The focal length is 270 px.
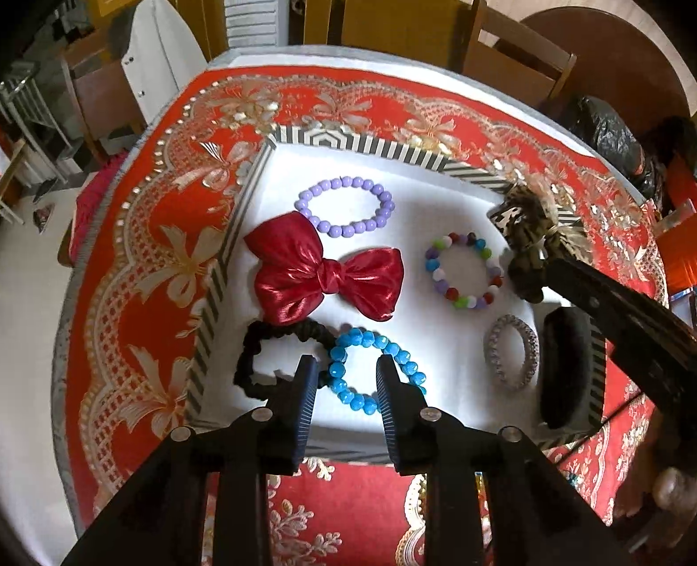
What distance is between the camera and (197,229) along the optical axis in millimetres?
196

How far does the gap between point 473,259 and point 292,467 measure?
20.8 cm

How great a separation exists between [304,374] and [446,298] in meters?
0.14

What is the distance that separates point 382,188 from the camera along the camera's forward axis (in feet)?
0.71

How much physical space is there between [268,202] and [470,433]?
0.671 feet

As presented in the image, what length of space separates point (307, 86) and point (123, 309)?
32.3cm

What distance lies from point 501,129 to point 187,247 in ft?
1.38

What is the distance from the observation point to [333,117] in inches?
10.21

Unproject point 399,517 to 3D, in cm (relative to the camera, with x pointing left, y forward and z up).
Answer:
(-3.7, 14.0, -16.9)

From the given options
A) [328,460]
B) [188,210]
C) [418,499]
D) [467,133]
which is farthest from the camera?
[467,133]

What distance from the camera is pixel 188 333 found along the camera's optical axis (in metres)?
0.17

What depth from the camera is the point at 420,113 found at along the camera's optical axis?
284 mm

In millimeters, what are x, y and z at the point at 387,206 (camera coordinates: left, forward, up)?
(-31, 213, 62)

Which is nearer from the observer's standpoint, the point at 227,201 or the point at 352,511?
the point at 352,511

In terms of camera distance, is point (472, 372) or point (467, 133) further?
point (467, 133)

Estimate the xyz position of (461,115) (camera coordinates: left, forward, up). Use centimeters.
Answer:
(-15.4, 29.9, 23.1)

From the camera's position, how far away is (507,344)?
193 mm

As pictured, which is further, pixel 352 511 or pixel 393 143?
pixel 393 143

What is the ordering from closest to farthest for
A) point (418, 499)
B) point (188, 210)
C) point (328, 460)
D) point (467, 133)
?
point (328, 460)
point (418, 499)
point (188, 210)
point (467, 133)

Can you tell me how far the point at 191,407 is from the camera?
4.85 inches

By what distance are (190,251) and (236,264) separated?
2.05 inches

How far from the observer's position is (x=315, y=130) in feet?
0.65

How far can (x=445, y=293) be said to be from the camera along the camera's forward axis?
197 mm
